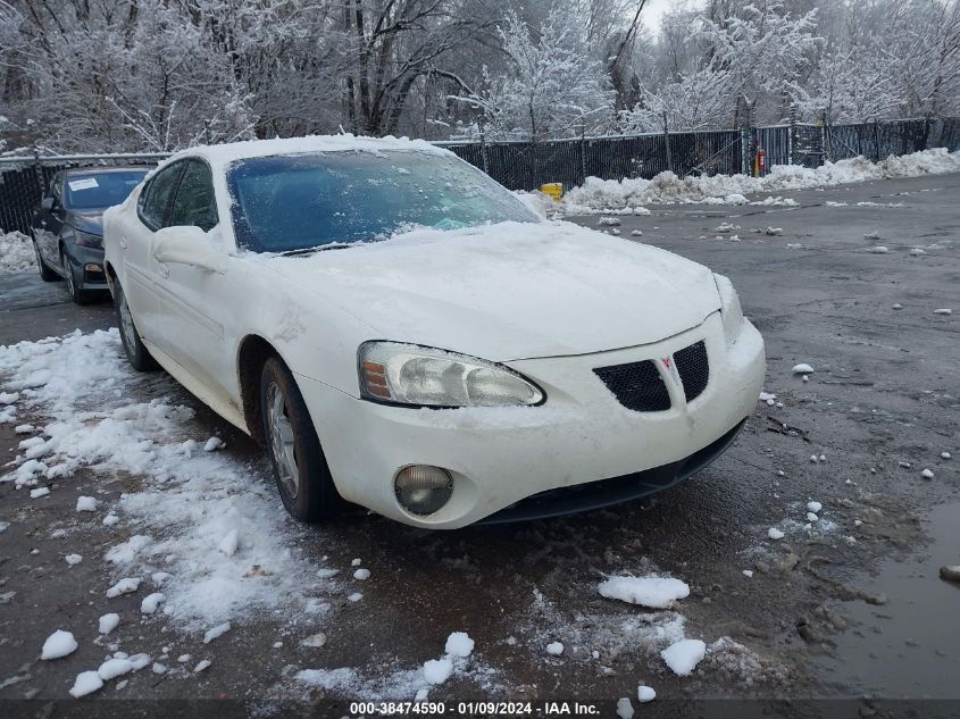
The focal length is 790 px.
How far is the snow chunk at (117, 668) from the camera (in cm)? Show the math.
Endpoints: (98, 674), (131, 661)
Physical span ≈ 10.4 cm
Apparent span = √((131 - 98)² + (674 - 661)²) = 35 px
Depth = focal length × physical span / apparent span = 790 × 10.4 / 35 = 234.7 cm
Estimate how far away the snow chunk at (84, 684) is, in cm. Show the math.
Endpoints: (69, 692), (101, 678)
Physical span ≈ 10.2 cm
Apparent span = √((101 - 69)² + (692 - 678)²) = 35 px
Depth = focal length × physical span / apparent span = 790 × 10.2 / 35 = 230.2 cm
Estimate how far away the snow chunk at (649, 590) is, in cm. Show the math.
Endpoints: (598, 585), (688, 595)
Physical span ≈ 29.3 cm
Apparent span = √((688 - 598)² + (595 - 585)²) = 91 px
Depth = focal length × physical span / apparent span = 790 × 29.3 / 91 = 254.4 cm
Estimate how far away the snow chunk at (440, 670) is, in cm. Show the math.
Endpoints: (422, 670), (453, 670)
Physical span ≈ 8.5 cm
Apparent span = 453 - 422 = 31 px
Depth = focal length × physical span / apparent span = 790 × 8.5 / 31 = 216.6 cm
